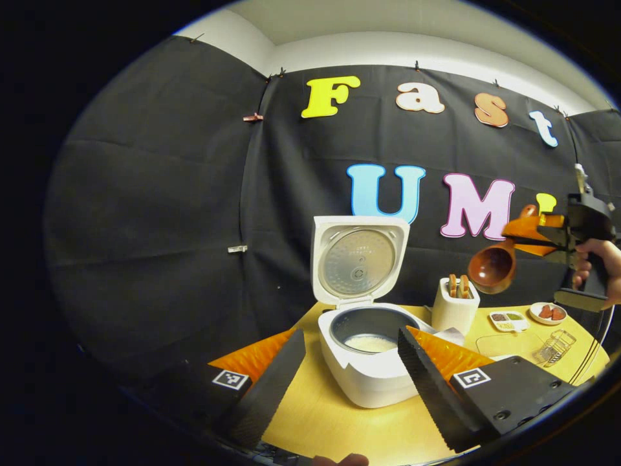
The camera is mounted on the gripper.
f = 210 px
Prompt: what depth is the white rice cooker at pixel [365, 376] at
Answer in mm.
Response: Around 212mm.

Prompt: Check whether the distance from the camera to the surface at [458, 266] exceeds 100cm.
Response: No.

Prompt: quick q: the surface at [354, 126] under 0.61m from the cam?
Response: No.

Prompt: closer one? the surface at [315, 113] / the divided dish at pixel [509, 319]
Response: The divided dish at pixel [509, 319].

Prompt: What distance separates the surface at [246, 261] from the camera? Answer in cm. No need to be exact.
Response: Around 94cm.

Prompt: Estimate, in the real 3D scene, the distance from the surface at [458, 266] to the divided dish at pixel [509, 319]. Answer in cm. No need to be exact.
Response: Around 35cm.

